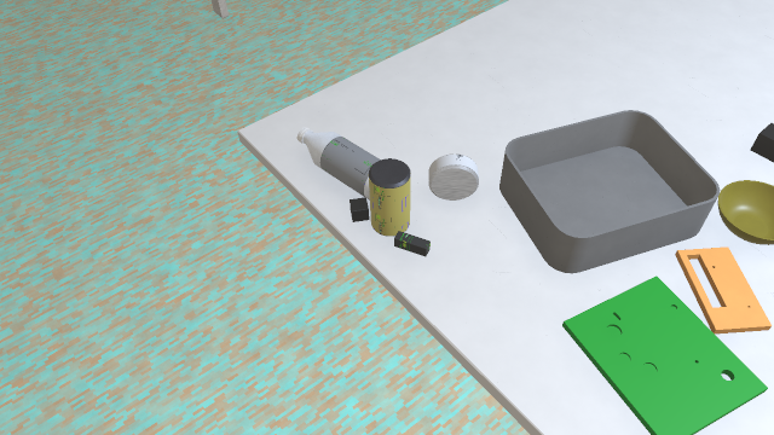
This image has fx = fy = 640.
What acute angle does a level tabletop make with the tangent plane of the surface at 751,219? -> About 1°
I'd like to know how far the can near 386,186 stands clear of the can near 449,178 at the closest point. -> About 51 mm
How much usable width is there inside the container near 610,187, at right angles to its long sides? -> About 228 mm
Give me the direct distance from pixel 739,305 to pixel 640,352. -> About 184 mm
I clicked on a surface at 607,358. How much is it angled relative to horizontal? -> About 0°
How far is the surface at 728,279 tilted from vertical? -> About 90°
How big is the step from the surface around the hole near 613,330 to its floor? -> About 5 mm
